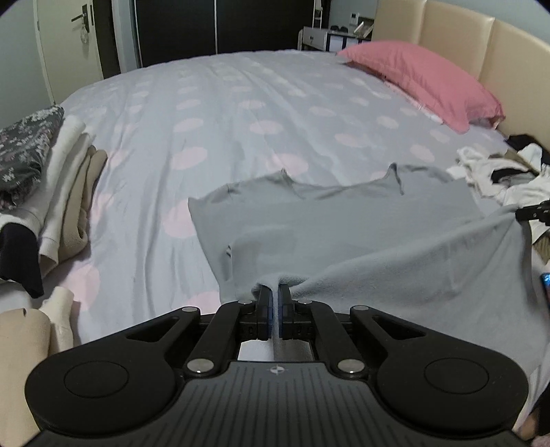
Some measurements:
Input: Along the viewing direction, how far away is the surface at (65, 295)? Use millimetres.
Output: 203 millimetres
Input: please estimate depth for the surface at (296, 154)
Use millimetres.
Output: 444 millimetres
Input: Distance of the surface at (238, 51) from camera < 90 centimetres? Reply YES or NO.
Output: NO
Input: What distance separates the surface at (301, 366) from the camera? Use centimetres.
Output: 6.0 centimetres
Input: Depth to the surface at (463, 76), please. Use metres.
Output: 0.690 metres
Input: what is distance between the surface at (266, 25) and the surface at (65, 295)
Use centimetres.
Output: 247.1 centimetres
